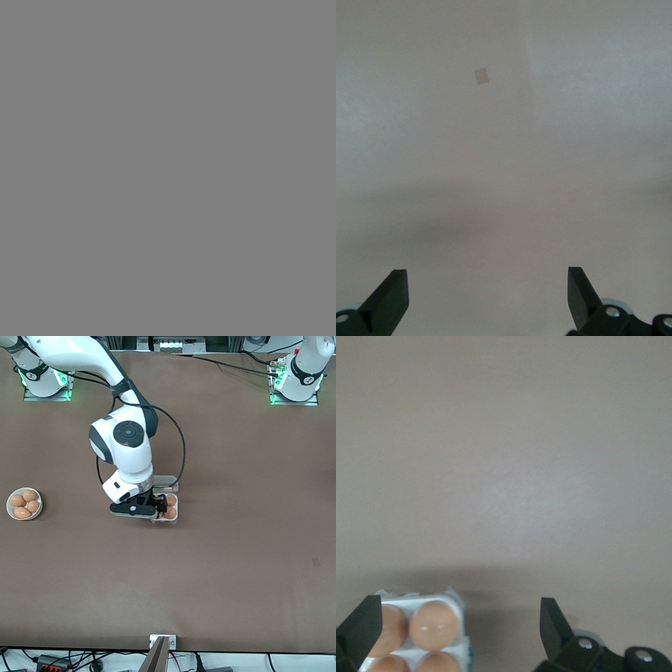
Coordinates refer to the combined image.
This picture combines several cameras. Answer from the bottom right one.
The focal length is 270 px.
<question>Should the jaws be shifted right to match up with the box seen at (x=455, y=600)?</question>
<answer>no</answer>
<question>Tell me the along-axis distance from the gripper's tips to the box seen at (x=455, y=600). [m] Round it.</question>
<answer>0.10</answer>
